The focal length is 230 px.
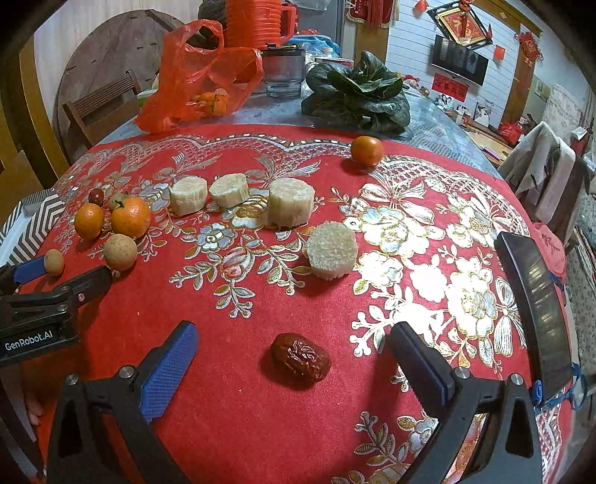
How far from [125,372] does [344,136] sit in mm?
299

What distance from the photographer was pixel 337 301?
12.6cm

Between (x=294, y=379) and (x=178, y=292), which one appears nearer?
(x=294, y=379)

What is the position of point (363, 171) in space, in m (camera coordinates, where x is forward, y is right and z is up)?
(0.204, 0.067, 0.083)

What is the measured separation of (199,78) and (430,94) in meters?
3.00

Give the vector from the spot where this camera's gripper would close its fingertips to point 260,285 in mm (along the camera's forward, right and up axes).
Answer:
(2, -21, 20)

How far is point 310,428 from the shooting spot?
8.5 centimetres

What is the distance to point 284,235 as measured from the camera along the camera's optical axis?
0.15m

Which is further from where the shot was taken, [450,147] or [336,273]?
[450,147]

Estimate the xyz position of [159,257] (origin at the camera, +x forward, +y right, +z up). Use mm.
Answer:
(143, -96, -1)

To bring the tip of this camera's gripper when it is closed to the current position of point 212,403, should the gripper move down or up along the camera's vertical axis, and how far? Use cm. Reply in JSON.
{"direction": "down", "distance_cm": 3.6}

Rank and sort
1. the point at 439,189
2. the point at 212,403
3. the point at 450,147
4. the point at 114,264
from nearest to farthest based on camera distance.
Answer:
the point at 212,403 < the point at 114,264 < the point at 439,189 < the point at 450,147

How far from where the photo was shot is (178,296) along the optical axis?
0.13m

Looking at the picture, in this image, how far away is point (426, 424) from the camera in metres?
0.08

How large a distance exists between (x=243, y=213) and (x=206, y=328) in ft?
0.29

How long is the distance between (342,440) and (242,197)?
17.0cm

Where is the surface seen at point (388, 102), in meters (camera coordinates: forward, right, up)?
(0.230, 0.123, 0.200)

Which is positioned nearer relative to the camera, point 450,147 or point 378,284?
point 378,284

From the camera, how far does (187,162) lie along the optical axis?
220 millimetres

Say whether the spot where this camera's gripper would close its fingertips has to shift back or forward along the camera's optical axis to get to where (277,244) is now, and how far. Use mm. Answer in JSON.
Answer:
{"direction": "forward", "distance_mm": 20}

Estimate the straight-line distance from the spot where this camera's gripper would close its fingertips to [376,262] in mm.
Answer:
62

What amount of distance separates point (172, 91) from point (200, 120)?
82mm

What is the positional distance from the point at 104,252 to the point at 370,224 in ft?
0.64

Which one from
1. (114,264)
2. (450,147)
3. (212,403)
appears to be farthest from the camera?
(450,147)

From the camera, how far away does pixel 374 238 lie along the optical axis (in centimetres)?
15.3

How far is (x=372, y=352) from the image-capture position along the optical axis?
0.11 meters

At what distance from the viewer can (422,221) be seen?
0.540 feet
